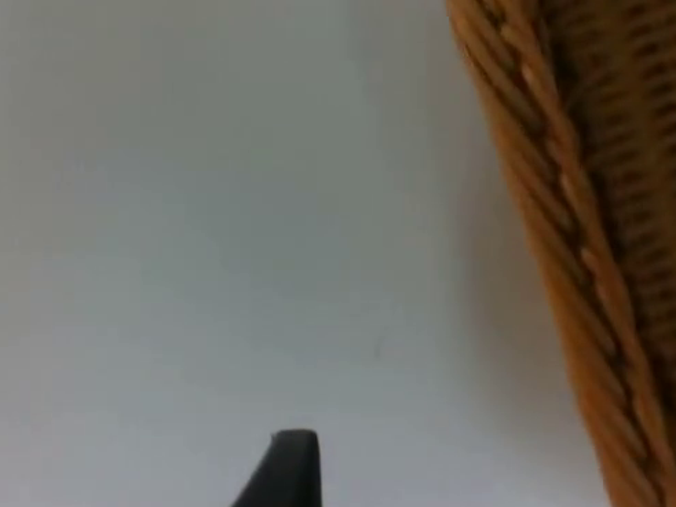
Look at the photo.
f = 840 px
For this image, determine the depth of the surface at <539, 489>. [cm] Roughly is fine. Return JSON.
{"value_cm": 25}

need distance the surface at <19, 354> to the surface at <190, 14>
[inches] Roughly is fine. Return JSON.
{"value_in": 4}

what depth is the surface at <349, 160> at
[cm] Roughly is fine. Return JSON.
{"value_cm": 25}

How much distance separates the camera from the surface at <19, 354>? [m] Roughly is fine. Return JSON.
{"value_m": 0.24}

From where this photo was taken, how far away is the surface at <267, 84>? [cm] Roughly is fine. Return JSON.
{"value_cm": 25}

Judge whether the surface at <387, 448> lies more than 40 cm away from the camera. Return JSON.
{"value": false}

